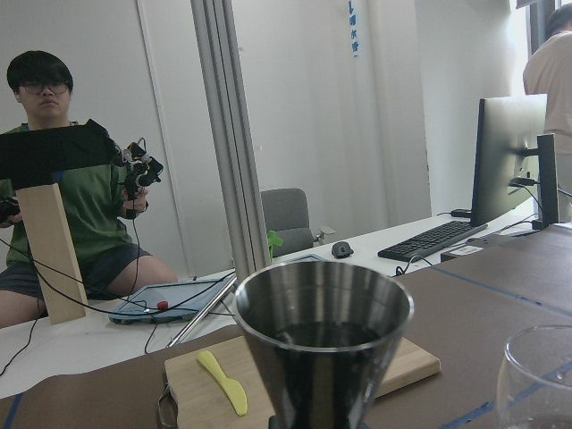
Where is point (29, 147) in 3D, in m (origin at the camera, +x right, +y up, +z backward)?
(-0.695, 0.186, -1.119)

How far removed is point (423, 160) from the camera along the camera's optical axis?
2488 mm

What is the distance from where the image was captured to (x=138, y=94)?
244.0 centimetres

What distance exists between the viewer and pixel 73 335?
3.588ft

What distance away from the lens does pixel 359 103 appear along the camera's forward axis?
273.4 centimetres

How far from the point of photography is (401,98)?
253.0 cm

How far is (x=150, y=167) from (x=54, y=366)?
616mm

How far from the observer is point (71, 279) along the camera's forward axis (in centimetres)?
119.1

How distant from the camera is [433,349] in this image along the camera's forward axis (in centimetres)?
59.4

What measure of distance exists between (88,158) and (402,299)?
3.897ft

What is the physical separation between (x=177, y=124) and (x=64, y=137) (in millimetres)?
1445

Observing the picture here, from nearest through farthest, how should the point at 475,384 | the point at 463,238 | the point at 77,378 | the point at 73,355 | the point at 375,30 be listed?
the point at 475,384
the point at 77,378
the point at 73,355
the point at 463,238
the point at 375,30

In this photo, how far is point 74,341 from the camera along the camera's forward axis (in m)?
1.055

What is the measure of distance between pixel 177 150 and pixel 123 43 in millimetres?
669

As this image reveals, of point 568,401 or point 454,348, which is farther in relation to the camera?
point 454,348

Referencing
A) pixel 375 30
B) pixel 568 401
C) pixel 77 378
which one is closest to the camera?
pixel 568 401

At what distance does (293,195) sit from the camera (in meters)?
2.461

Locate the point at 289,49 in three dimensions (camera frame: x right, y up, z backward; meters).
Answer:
(0.018, 1.116, -2.773)

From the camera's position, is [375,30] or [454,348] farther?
[375,30]

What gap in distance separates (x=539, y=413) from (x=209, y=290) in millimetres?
1039

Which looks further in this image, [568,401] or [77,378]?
[77,378]

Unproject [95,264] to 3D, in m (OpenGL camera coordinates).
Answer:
(-0.698, -0.172, -1.518)

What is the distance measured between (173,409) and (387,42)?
2.508 meters
